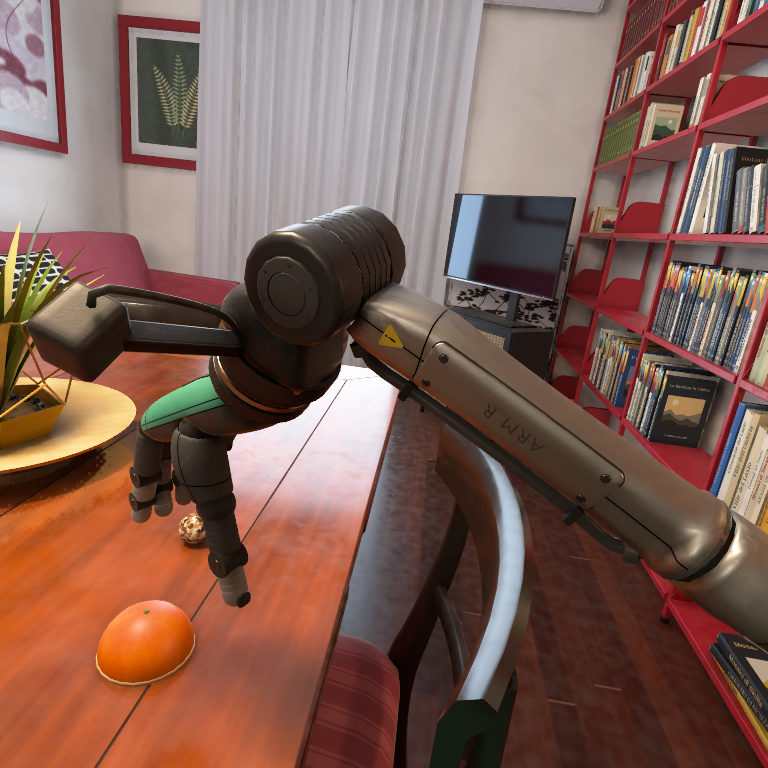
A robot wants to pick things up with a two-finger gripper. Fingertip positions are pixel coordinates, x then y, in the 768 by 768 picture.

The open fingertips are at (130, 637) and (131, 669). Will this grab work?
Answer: No

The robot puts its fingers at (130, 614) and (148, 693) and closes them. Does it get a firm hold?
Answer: Yes

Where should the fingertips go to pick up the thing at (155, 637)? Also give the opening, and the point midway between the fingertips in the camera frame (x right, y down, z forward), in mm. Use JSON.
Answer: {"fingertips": [[86, 664], [200, 623]], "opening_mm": 86, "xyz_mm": [-193, 211, 426]}

